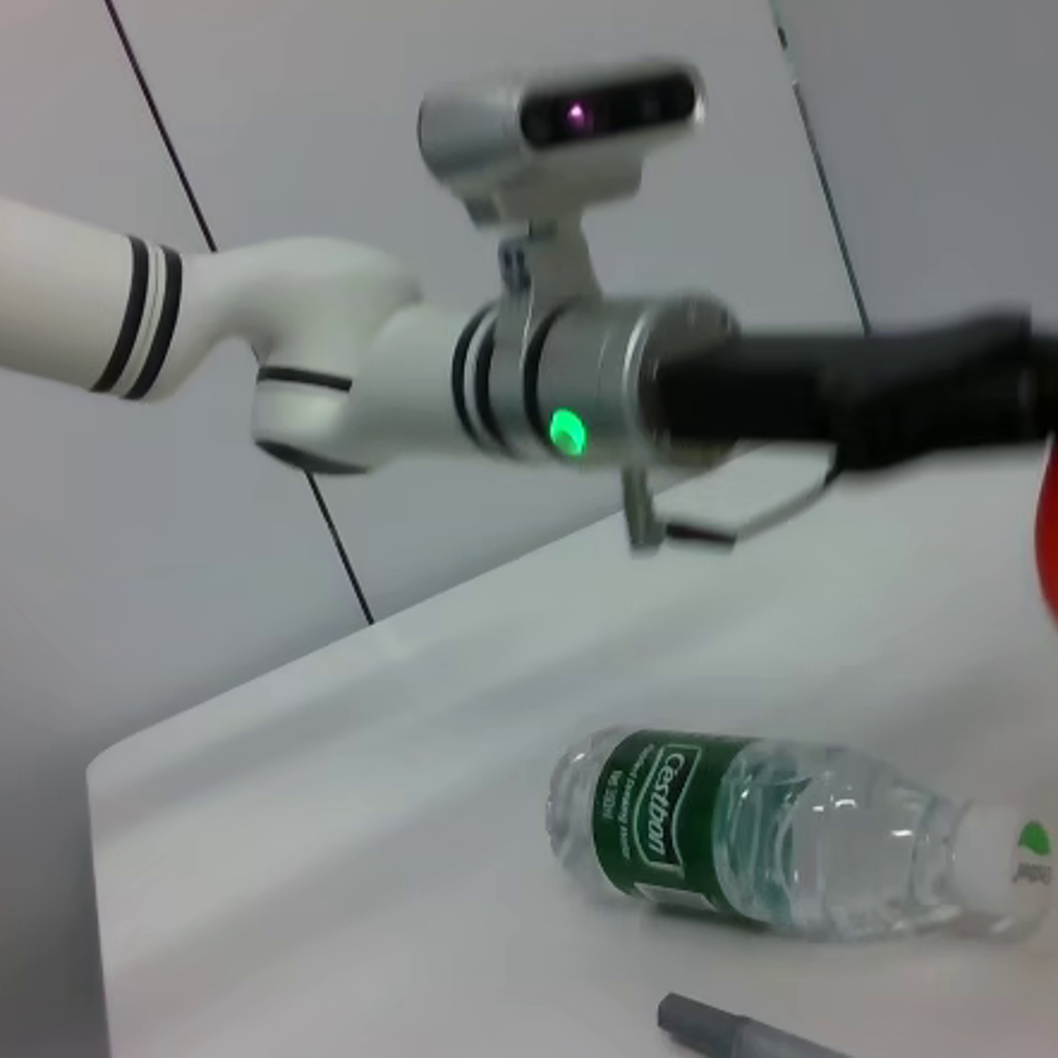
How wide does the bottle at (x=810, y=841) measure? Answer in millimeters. Just about 58 millimeters.
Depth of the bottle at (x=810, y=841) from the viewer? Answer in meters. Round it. 0.46 meters.
